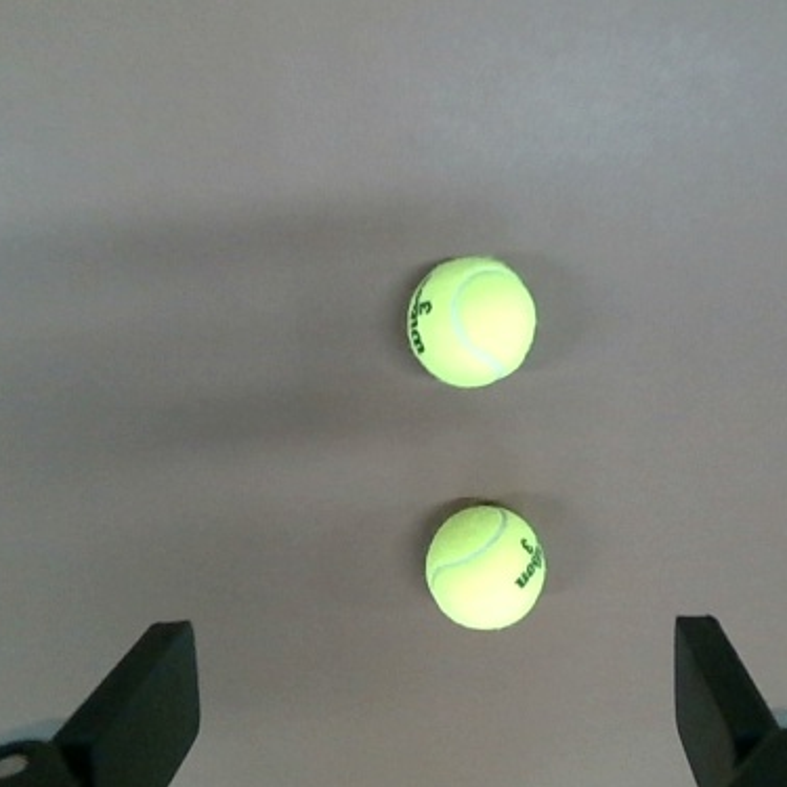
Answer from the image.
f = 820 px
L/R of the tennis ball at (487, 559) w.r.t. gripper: Right.
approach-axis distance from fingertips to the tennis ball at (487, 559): 269 mm.
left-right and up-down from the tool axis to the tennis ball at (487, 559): Right: 12 mm / down: 93 mm.
